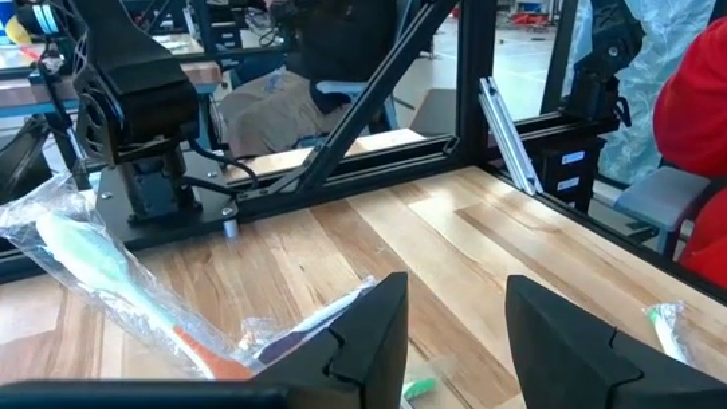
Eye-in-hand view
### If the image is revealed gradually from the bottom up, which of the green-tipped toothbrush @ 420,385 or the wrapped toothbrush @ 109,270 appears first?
The green-tipped toothbrush

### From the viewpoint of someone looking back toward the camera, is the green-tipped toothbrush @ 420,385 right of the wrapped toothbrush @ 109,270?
No

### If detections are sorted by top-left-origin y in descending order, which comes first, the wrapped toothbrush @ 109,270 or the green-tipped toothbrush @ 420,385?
The green-tipped toothbrush

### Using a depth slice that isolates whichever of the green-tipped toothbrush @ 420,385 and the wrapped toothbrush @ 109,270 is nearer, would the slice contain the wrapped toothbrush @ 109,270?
Yes

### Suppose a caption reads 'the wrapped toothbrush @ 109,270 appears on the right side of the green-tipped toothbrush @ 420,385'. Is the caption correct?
No

